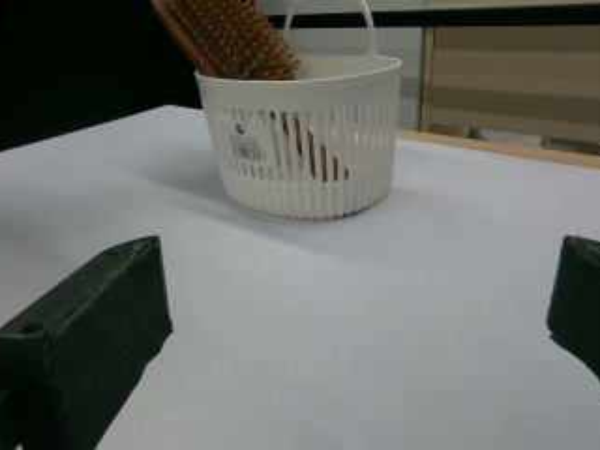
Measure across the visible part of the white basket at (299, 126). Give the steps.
True span ≈ 14.6 cm
Edges: (220, 168), (398, 88)
Span in the image = √((398 - 220)² + (168 - 88)²) = 195 px
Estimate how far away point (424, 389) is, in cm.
17.1
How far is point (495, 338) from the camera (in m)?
0.193
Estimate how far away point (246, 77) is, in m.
0.310
